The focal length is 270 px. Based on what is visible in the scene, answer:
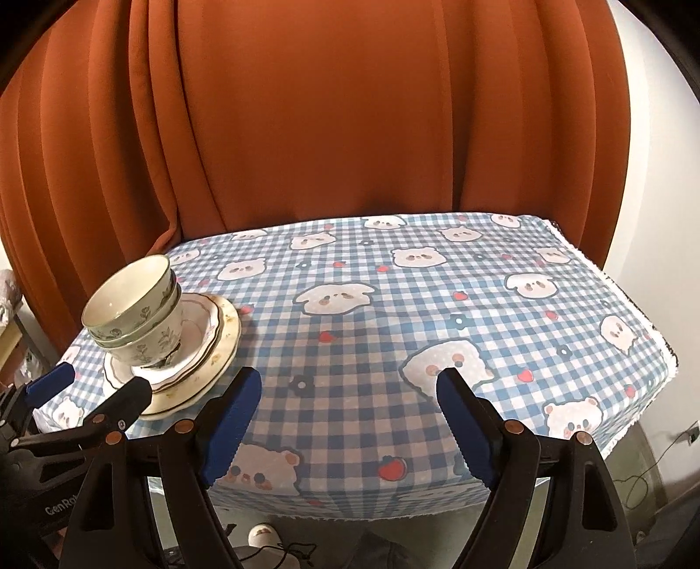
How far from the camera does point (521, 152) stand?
0.528 metres

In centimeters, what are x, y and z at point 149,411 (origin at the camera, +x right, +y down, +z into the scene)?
(-19.5, 11.0, 19.5)

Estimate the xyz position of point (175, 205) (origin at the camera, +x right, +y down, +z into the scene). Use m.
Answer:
(-0.448, -0.248, 0.566)

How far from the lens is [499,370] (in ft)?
0.871

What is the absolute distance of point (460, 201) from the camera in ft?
2.106

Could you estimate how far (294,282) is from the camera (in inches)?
17.26

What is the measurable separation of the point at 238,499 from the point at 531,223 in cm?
84.1

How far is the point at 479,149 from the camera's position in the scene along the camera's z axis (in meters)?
0.538

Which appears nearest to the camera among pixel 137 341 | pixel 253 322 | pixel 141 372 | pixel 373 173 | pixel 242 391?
pixel 242 391

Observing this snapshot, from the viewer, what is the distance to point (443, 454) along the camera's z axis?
199 millimetres

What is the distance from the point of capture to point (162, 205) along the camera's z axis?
0.540 meters

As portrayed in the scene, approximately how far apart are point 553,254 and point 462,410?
0.595 m

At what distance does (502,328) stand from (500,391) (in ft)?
0.348

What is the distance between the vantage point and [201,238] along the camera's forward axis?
2.169 feet

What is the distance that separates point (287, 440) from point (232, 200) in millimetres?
595

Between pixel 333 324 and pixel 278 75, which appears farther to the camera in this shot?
pixel 278 75

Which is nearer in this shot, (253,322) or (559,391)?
(559,391)
